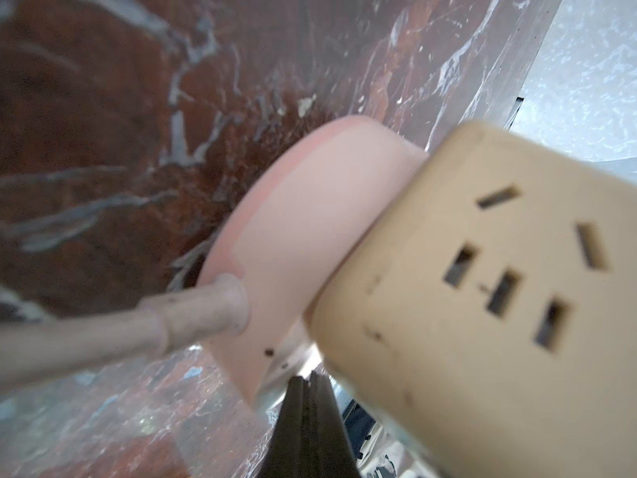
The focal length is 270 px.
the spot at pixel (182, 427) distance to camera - 113mm
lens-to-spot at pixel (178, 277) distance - 74mm
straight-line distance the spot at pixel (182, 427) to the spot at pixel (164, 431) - 10mm
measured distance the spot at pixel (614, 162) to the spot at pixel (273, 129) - 669mm
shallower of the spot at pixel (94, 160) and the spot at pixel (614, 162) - the spot at pixel (94, 160)
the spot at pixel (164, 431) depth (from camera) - 104mm
